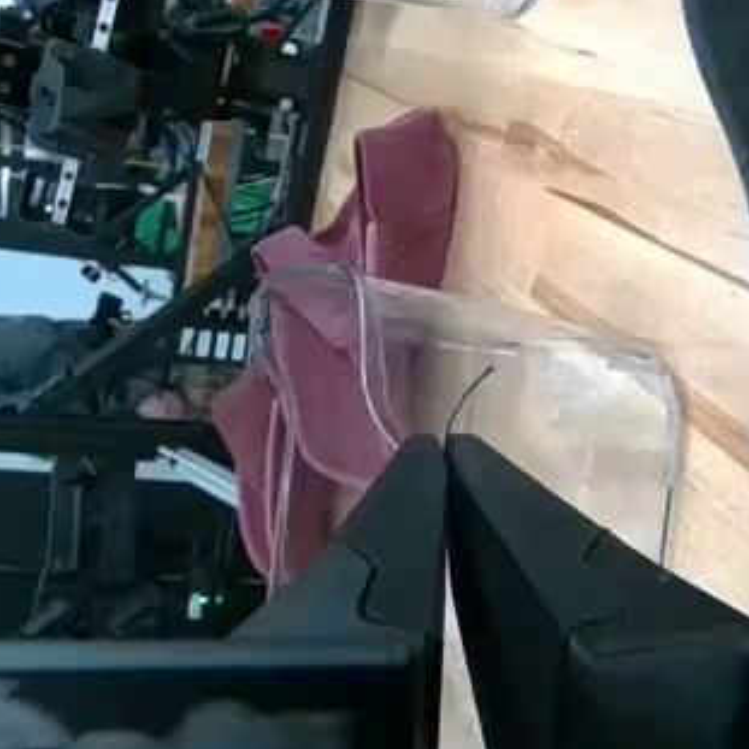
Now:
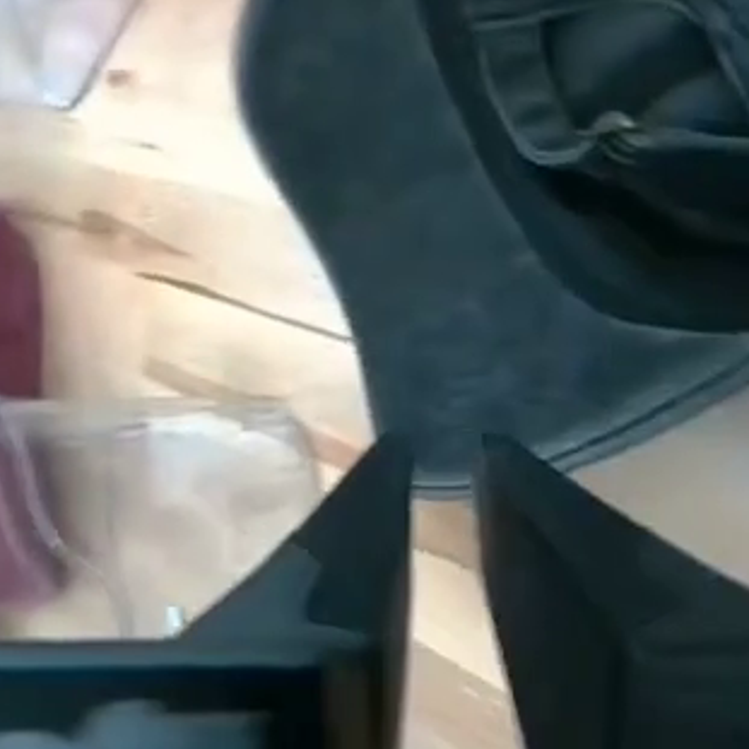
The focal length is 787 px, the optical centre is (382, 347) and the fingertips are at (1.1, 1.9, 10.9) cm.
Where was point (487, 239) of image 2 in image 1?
out of view
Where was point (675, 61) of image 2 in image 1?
out of view
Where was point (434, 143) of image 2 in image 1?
out of view
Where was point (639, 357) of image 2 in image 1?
out of view
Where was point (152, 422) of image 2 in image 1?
[529, 343]
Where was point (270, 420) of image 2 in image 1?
[645, 366]
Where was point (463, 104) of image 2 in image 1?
out of view
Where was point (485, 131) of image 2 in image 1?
out of view
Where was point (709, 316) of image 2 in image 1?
out of view
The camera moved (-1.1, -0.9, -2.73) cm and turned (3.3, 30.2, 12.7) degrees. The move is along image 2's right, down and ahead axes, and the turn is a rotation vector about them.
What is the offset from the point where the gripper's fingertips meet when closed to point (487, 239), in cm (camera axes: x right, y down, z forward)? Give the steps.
Same point in image 1: out of view, so can't triangulate
Estimated depth ≈ 21.3 cm
Right of the camera = (x - centre x) · depth / focal length = (487 - 382) · 21.3 / 787 = 2.8 cm
Down from the camera = (y - centre y) · depth / focal length = (239 - 347) · 21.3 / 787 = -2.9 cm
From the fingertips = (right, down, depth) - fingertips = (2.8, -2.9, 21.3) - (1.1, 1.9, 10.9) = (1.7, -4.8, 10.4) cm
Would the fingertips close on that exact spot? no
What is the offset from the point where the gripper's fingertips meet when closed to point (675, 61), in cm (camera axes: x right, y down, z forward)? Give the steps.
Same point in image 1: out of view, so can't triangulate
Estimated depth ≈ 18.1 cm
Right of the camera = (x - centre x) · depth / focal length = (675 - 382) · 18.1 / 787 = 6.7 cm
Down from the camera = (y - centre y) · depth / focal length = (61 - 347) · 18.1 / 787 = -6.6 cm
From the fingertips = (right, down, depth) - fingertips = (6.7, -6.6, 18.1) - (1.1, 1.9, 10.9) = (5.6, -8.5, 7.2) cm
Would the fingertips close on that exact spot? no
